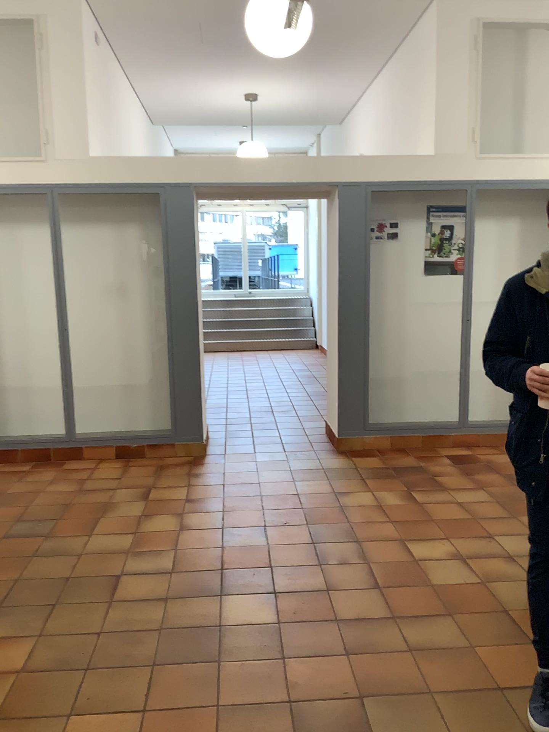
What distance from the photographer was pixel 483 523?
3.56 meters

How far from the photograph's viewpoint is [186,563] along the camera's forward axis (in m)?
3.15

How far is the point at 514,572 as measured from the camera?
299cm

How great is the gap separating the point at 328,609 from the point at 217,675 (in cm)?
63

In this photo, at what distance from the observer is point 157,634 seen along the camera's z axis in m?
2.52

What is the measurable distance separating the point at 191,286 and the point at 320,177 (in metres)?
1.34

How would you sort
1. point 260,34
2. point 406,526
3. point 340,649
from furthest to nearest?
1. point 406,526
2. point 260,34
3. point 340,649

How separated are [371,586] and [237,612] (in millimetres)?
662

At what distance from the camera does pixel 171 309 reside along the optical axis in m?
4.88

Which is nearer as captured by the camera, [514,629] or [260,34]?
[514,629]

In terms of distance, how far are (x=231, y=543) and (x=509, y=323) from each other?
6.41 ft

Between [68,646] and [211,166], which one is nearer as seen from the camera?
[68,646]

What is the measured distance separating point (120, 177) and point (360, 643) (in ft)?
12.1

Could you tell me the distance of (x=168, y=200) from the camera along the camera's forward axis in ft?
15.7

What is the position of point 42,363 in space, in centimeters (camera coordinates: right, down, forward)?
(-188, 4, 496)

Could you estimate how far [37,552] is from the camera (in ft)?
10.8

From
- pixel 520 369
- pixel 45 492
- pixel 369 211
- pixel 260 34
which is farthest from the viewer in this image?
pixel 369 211

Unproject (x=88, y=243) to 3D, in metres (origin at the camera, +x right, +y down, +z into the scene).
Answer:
(-1.48, -0.92, 4.86)

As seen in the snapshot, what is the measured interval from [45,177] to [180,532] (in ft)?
9.31

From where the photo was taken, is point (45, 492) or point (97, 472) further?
point (97, 472)

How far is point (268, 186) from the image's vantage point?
16.1 ft

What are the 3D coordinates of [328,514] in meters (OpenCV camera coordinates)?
(0.34, 0.97, 3.75)

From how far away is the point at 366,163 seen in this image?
4.89m
